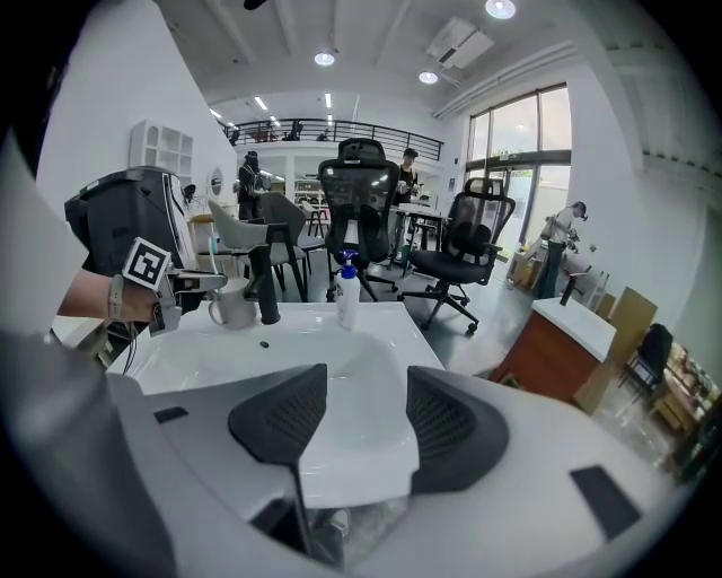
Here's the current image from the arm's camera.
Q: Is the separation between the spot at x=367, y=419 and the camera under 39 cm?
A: yep
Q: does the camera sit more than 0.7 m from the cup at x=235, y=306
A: nope
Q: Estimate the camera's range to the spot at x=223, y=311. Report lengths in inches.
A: It's about 11.6 in away.
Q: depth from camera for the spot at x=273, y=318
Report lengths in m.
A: 0.359 m.
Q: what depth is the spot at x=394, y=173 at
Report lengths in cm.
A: Close to 85.4 cm.
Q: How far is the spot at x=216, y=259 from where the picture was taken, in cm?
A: The depth is 100.5 cm.
